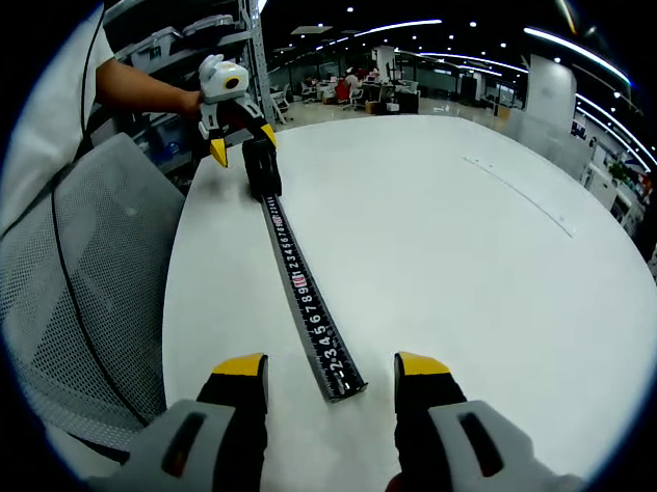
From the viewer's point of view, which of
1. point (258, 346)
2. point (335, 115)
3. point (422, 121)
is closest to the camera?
point (258, 346)

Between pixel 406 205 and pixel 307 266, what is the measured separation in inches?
6.27

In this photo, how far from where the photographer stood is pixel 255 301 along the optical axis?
0.608ft

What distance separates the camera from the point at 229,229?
0.873ft

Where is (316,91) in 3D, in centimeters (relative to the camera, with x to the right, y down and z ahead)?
(-33.2, -409.1, 477.9)

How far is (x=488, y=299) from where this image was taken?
16.0 cm

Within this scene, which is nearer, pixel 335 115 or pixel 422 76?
pixel 335 115

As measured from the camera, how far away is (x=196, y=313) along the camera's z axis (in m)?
0.18

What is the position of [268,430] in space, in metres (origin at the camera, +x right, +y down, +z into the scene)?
(-0.041, 0.124, 0.106)

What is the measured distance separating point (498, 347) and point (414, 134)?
1.843ft

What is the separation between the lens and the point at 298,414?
11.5cm

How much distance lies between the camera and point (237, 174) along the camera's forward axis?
399 millimetres

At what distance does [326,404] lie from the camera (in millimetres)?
119

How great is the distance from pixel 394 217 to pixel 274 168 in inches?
6.73

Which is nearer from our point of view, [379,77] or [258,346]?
[258,346]

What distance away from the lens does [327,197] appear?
295 millimetres

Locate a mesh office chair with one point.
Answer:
(73, 265)
